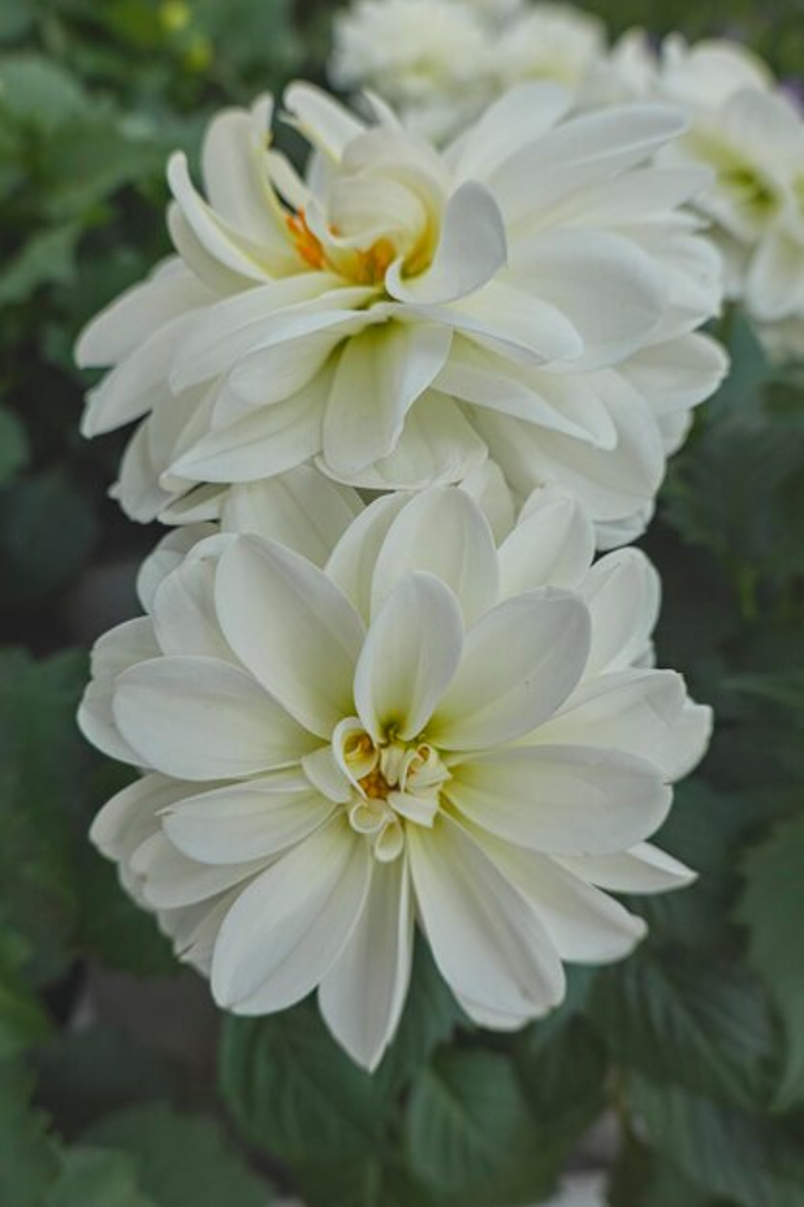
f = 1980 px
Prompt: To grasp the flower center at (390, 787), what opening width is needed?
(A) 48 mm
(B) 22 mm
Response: (B)

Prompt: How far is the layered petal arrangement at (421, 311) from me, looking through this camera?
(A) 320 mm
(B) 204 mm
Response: (A)

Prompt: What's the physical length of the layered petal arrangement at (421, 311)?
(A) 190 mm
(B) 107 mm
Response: (B)

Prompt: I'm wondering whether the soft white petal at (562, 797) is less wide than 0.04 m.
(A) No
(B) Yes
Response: (B)

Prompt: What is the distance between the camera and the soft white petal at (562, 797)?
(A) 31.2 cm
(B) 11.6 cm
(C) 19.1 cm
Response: (A)

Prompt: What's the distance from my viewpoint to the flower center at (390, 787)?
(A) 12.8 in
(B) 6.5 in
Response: (A)

